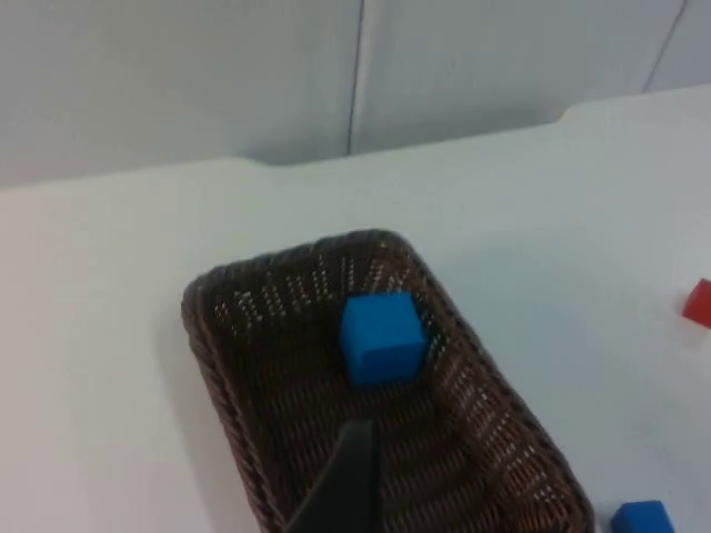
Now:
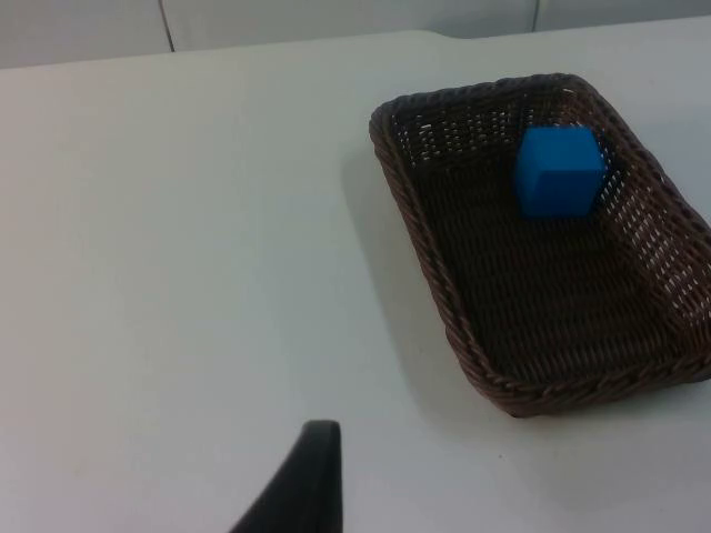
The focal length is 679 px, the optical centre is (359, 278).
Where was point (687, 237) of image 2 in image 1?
[507, 415]
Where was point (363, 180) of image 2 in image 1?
[182, 350]
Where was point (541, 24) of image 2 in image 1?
[357, 144]
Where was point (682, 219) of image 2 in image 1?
[500, 397]
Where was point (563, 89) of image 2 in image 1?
[380, 245]
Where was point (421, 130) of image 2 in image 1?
[240, 299]
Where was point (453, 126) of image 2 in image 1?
[274, 290]
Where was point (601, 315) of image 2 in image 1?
[435, 498]
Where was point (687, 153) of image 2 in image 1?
[501, 290]
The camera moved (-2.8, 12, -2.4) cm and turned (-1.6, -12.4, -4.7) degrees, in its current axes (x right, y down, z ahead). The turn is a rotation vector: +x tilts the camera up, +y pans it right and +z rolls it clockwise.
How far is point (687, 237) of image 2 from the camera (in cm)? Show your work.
Match in image 1: (507, 415)
Lens distortion: small
Without the rotation = (507, 415) rotated by (1.6, 12.4, 4.7) degrees = (657, 423)
Disparity in y = 423 − 237 = 186 px
Pixels from centre = 423 − 278 = 145 px
Depth = (focal length × move down − pixels from centre × move ahead) ÷ disparity = (679 × 12 − 145 × (-2.4)) ÷ 186 = (8148 − (-348)) ÷ 186 = 8496 ÷ 186 = 45.7 cm
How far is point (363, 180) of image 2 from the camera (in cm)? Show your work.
Match in image 1: (182, 350)
Lens distortion: small
Without the rotation = (182, 350) rotated by (1.6, 12.4, 4.7) degrees = (329, 320)
Disparity in y = 320 − 180 = 140 px
Pixels from centre = 320 − 278 = 42 px
Depth = (focal length × move down − pixels from centre × move ahead) ÷ disparity = (679 × 12 − 42 × (-2.4)) ÷ 140 = (8148 − (-100.8)) ÷ 140 = 8248.8 ÷ 140 = 58.9 cm
